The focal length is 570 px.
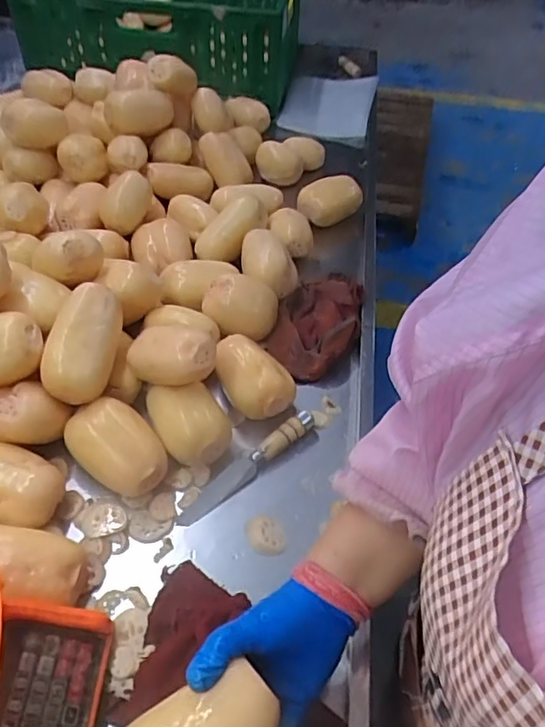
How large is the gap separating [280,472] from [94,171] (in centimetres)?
57.7

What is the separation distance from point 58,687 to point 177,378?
1.033 ft

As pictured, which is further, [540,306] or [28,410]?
[28,410]

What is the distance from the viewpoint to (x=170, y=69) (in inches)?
35.41

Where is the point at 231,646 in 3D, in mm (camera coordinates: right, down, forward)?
(-30, 202, 406)

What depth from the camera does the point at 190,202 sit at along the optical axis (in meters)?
0.921

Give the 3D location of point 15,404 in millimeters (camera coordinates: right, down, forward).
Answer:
(-281, 44, 620)

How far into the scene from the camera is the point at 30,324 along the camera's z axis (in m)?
0.633

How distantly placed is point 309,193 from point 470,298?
27.13 inches

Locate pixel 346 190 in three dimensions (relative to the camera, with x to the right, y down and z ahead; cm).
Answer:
(12.6, -29.7, 97.2)

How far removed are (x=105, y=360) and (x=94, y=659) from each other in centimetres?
31.4

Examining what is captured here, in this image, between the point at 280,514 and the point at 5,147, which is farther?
the point at 5,147

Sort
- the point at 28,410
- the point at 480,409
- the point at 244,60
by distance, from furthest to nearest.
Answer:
the point at 244,60, the point at 28,410, the point at 480,409

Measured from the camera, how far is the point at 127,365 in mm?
694

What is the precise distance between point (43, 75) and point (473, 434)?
1.073 meters

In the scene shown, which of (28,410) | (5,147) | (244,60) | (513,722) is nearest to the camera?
(513,722)

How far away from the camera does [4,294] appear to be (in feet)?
2.173

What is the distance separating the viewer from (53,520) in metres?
0.620

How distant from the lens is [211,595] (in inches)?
22.84

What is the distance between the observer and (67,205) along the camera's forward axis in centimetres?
86.1

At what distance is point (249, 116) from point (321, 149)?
0.170m

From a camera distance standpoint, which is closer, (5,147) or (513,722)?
(513,722)

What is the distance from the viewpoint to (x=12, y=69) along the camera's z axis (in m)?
1.232
